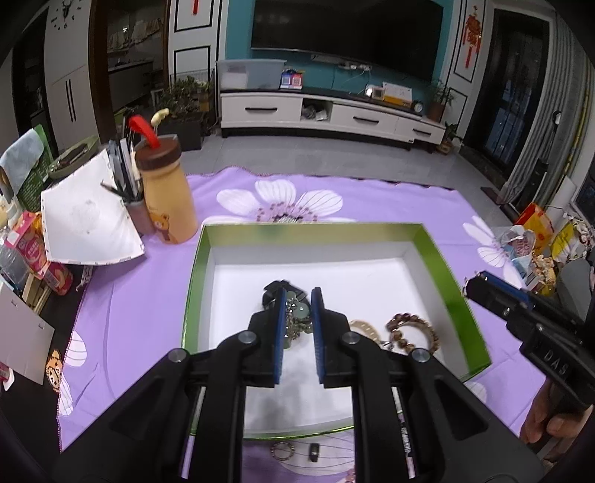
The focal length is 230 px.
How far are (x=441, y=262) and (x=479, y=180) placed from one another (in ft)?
7.870

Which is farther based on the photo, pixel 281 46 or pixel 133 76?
pixel 133 76

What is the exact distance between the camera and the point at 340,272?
11.64 inches

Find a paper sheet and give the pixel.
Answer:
(87, 219)

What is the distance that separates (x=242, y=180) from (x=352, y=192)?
21.7cm

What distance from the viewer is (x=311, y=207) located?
39.0cm

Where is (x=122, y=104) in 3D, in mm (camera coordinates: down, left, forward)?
(-1703, 2268, 1925)

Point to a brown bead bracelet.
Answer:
(412, 330)

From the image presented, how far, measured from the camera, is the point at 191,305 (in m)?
0.173

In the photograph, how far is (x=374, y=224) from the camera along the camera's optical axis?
10.36 inches

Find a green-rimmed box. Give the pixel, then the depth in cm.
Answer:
[440, 262], 23.8 cm

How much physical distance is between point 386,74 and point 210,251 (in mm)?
2197

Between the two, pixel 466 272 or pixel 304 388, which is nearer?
pixel 304 388

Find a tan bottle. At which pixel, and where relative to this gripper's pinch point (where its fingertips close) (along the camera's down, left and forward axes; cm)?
(169,197), offset (-8.3, 16.3, 12.5)

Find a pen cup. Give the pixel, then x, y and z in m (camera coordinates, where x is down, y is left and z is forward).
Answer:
(135, 211), at (-0.034, 0.230, 0.265)

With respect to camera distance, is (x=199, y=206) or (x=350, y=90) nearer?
(x=199, y=206)

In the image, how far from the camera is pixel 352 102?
59.88 inches

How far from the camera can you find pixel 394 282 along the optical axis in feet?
0.956

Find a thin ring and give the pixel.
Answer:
(283, 451)

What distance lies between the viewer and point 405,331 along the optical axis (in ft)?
0.781

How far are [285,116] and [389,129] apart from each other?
89.4 cm

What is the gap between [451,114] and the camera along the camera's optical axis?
1.843 meters

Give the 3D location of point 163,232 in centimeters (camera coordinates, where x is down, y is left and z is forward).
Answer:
(-0.4, 19.0, 28.3)
